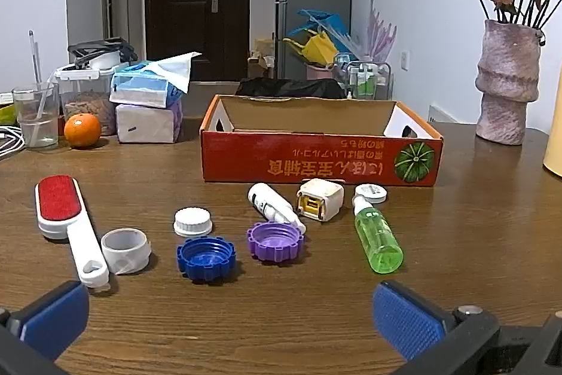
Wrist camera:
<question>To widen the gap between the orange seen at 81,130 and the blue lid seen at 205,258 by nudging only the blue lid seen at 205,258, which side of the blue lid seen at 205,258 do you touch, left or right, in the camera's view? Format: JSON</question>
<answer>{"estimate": "left"}</answer>
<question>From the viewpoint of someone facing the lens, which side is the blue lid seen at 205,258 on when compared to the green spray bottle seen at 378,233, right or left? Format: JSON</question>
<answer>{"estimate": "right"}</answer>
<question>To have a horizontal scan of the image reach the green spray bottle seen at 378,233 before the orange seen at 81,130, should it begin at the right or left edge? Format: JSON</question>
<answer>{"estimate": "right"}</answer>
